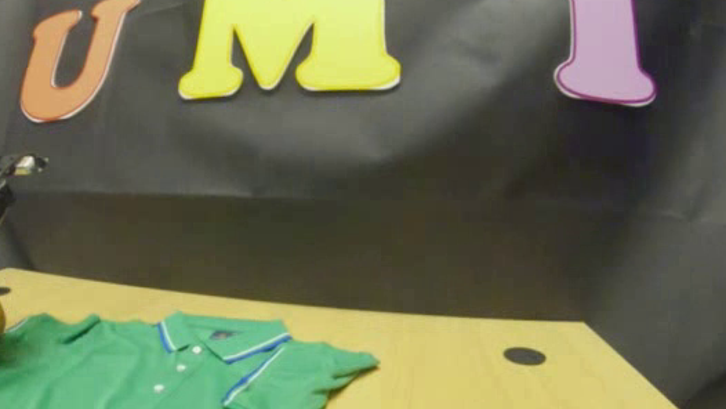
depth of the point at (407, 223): 23.3 inches.
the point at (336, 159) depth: 23.4 inches.
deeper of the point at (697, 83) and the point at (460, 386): The point at (697, 83).
